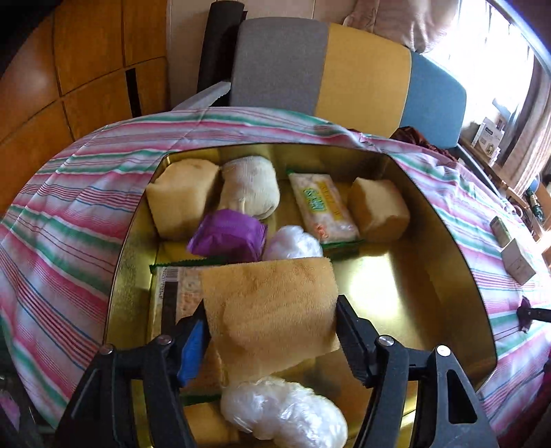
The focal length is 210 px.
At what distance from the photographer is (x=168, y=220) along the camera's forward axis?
172 mm

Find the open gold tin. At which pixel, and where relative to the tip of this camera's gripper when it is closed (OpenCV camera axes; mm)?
(444, 261), offset (170, -14, 28)

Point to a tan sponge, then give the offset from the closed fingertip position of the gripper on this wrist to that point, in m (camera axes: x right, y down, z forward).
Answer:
[271, 303], offset (-0.001, -0.005, -0.034)

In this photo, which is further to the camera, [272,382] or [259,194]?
[259,194]

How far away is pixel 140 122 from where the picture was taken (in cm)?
36.8

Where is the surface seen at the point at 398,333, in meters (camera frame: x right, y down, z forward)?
(0.108, 0.080, 0.147)

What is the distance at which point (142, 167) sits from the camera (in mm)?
264

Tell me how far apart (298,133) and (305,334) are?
0.348 metres

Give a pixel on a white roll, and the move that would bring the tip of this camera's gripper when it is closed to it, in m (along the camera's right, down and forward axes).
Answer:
(249, 186), offset (-0.021, -0.083, 0.052)

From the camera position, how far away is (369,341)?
72mm

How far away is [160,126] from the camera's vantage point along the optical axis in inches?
13.88

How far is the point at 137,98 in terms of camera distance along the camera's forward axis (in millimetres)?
683

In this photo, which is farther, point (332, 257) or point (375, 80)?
point (375, 80)

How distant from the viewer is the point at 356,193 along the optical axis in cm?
20.4

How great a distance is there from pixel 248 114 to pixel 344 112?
588 mm

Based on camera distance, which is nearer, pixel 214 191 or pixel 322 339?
pixel 322 339

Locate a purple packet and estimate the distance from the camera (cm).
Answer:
(228, 236), 15.4 cm

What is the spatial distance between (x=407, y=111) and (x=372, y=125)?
192 mm

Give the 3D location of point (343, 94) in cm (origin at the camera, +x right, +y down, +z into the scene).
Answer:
(28.7, -59.9, 68.3)

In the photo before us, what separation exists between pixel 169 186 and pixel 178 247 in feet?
0.189

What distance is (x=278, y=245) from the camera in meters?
0.154
